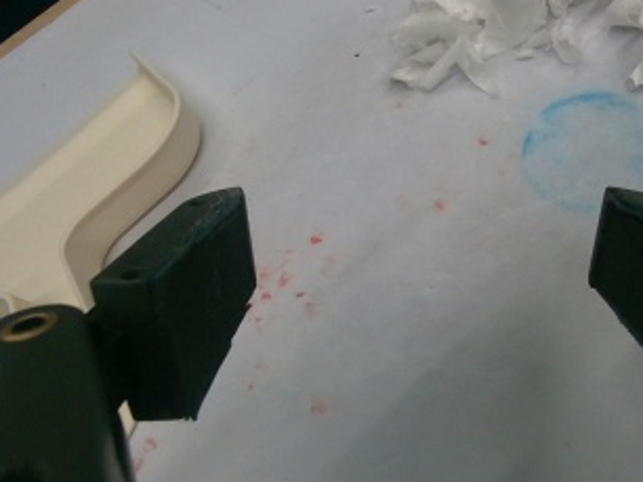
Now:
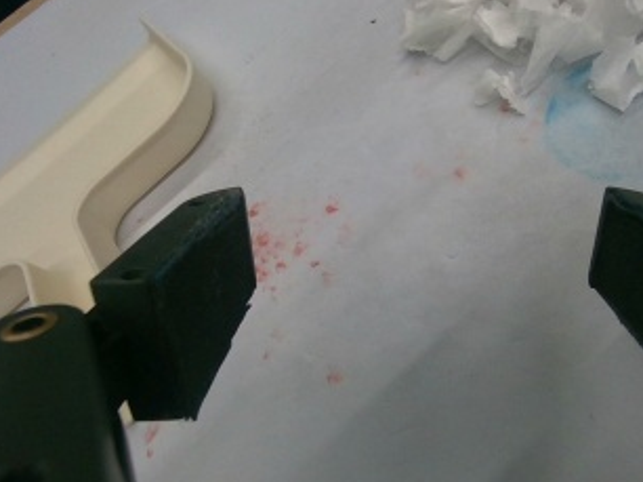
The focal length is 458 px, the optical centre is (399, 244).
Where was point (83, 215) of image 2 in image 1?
[69, 247]
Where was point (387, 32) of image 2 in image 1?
[371, 66]
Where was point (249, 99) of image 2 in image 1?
[236, 131]
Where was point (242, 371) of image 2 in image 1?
[227, 403]
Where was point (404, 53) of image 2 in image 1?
[387, 86]
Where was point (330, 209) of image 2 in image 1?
[315, 240]
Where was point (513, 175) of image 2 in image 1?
[492, 206]
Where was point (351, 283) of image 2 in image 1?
[335, 313]
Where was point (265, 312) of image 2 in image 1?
[251, 343]
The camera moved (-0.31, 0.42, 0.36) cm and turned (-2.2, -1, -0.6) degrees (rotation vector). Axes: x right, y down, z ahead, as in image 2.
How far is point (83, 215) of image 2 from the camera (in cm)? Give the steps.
In image 1: (69, 247)
Lens distortion: small
Corrected for the turn = (69, 247) rotated by (2.2, 1, 0.6) degrees = (81, 226)
Parallax in y = 226 - 215 = 11 px
Pixels from centre = 226 - 244 = -18 px
Depth = (focal length × move down - pixels from centre × move ahead) / parallax = (458 × 0.42 - (-18) × 0.36) / 11 = (192.36 - (-6.48)) / 11 = 198.84 / 11 = 18.1 cm
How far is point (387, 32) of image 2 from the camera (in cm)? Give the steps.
In image 1: (371, 66)
Lens distortion: small
Corrected for the turn = (371, 66) rotated by (2.2, 1, 0.6) degrees = (381, 45)
Parallax in y = 45 - 32 = 13 px
Pixels from centre = 45 - 244 = -199 px
Depth = (focal length × move down - pixels from centre × move ahead) / parallax = (458 × 0.42 - (-199) × 0.36) / 13 = (192.36 - (-71.64)) / 13 = 264 / 13 = 20.3 cm
